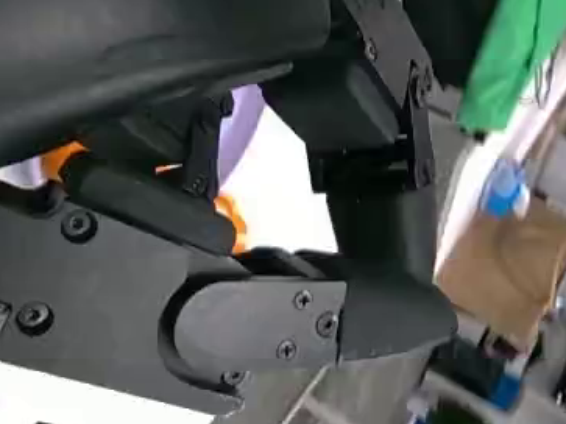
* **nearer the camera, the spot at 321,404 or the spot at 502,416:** the spot at 321,404
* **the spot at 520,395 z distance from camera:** 585 cm
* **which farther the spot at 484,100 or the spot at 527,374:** the spot at 527,374
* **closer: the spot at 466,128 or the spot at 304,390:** the spot at 466,128
